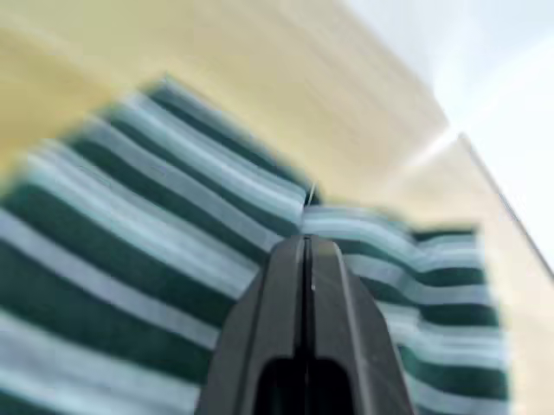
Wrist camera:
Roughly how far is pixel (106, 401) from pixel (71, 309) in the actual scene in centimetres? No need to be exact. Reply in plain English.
approx 3cm
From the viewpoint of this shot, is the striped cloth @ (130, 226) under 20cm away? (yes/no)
yes
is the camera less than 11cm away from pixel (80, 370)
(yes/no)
yes
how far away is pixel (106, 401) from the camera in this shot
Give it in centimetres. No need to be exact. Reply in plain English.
Roughly 7cm from the viewpoint.
